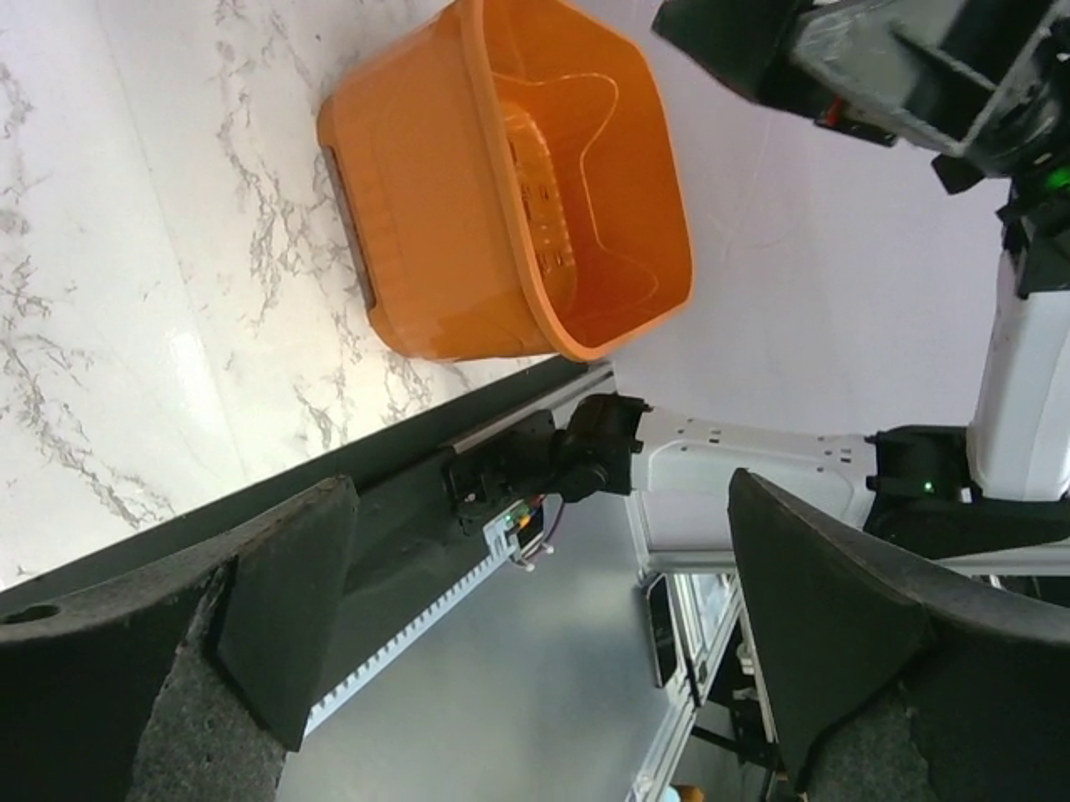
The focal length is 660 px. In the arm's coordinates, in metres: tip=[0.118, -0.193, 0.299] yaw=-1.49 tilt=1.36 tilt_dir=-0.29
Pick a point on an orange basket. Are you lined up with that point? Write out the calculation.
Orange basket: at (499, 146)
Going straight down, the gripper lands: left of the picture
Gap right in the picture ≈ 0.158 m
Gap up in the picture ≈ 0.239 m
Picture right, in the arm's axes = (cos(yaw), sin(yaw)) = (cos(-1.49), sin(-1.49)) = (0.081, -0.997)
Picture up, in the arm's axes = (-sin(yaw), cos(yaw)) = (0.997, 0.081)
Move = gap right × picture right + gap up × picture up = 0.158 × (0.081, -0.997) + 0.239 × (0.997, 0.081) = (0.251, -0.138) m
New position = tip + move = (0.118, -0.193) + (0.251, -0.138) = (0.369, -0.331) m
Distance to move = √(0.251² + (-0.138)²) = 0.286 m
Lined up (within 0.02 m)? 0.286 ≥ 0.02, so no
